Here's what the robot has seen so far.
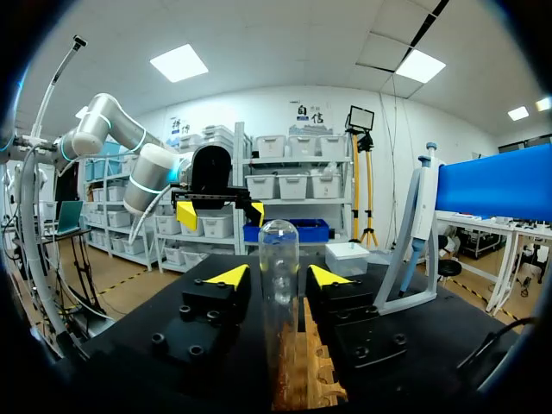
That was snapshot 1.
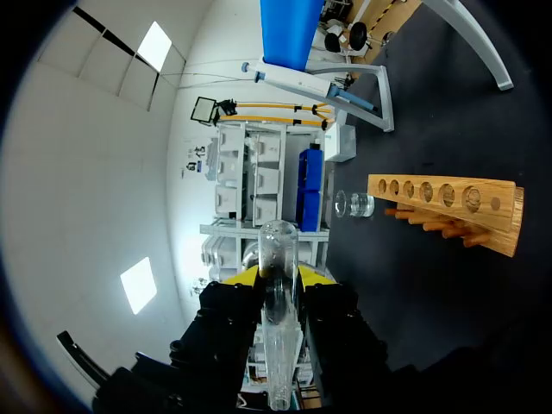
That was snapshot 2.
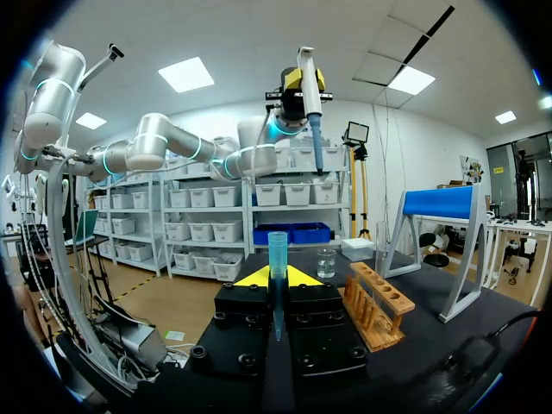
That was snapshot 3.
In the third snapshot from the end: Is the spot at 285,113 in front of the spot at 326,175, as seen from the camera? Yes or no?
no

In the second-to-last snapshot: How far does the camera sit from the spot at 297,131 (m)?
2.18

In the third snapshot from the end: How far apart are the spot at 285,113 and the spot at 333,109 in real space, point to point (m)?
0.69

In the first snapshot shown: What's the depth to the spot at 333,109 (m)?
2.27

